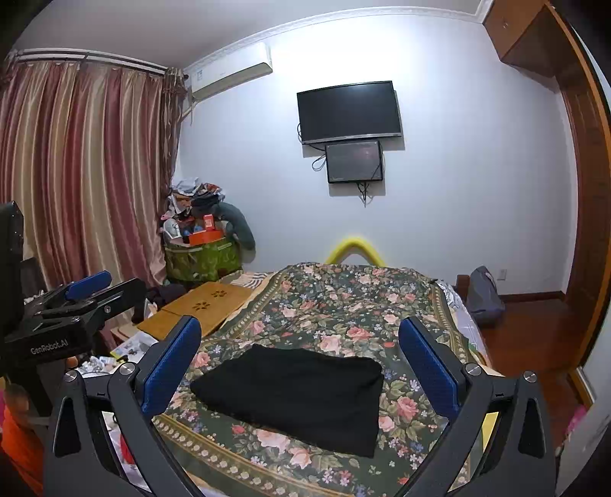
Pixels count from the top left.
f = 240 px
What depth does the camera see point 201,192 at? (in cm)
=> ~191.2 centimetres
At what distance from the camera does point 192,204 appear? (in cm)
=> ~188.2 centimetres
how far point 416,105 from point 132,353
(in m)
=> ~2.206 metres
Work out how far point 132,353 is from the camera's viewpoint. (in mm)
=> ~730 millimetres
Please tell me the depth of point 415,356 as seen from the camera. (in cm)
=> ~9.6 centimetres
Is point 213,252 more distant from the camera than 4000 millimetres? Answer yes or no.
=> no
